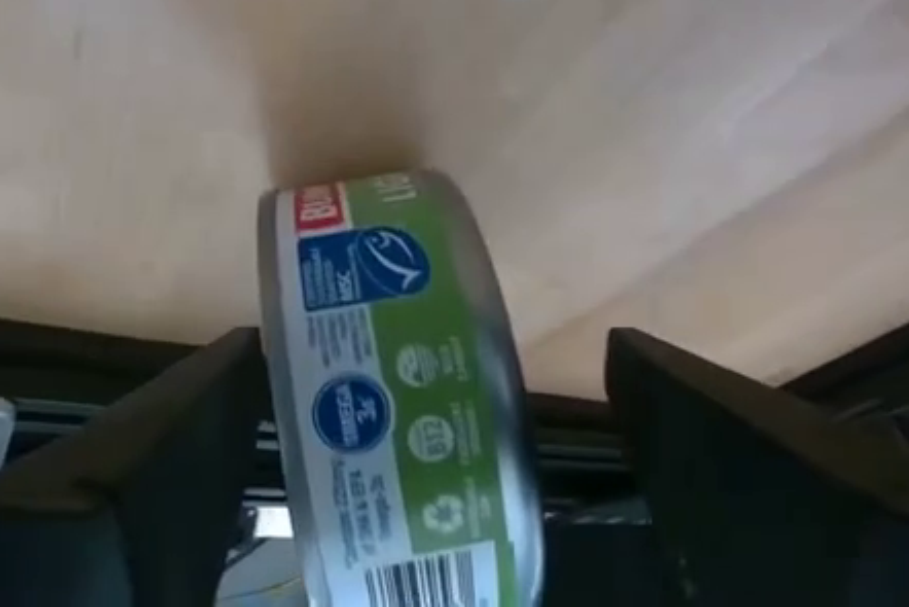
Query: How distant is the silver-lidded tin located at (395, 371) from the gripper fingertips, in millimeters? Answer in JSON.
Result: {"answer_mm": 18}
